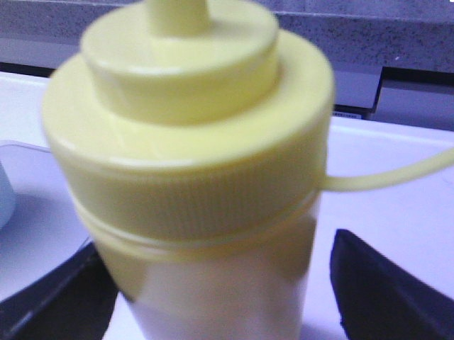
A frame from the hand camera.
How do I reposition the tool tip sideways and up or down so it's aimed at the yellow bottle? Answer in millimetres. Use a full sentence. The planar move that aligns the end effector with the yellow bottle is 9 millimeters left and 57 millimeters up.
